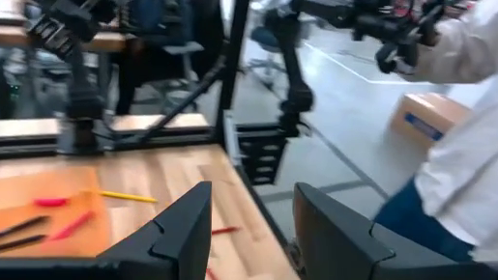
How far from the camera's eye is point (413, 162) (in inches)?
110.44

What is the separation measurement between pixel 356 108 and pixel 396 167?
1102 mm

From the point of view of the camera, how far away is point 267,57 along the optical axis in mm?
4125

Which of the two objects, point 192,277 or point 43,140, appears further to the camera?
point 43,140

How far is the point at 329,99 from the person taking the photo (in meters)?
3.709

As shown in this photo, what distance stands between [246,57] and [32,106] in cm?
262.7

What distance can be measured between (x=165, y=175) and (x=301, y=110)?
0.461 metres

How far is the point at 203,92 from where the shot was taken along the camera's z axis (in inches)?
31.28

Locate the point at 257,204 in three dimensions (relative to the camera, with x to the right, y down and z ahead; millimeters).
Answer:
(19, 150, 735)

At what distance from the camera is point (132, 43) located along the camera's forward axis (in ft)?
5.380

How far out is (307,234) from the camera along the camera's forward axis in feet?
0.305

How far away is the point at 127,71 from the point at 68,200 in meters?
1.288

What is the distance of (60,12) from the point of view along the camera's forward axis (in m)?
0.386

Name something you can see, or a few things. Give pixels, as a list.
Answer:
- white shirt (487, 141)

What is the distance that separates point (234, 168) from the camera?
0.830 m

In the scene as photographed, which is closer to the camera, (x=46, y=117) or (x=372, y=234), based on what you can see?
(x=372, y=234)

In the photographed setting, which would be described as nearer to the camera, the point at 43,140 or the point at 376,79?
the point at 43,140

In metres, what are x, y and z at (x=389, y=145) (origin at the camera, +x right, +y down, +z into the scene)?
(1.297, 0.059, 2.992)
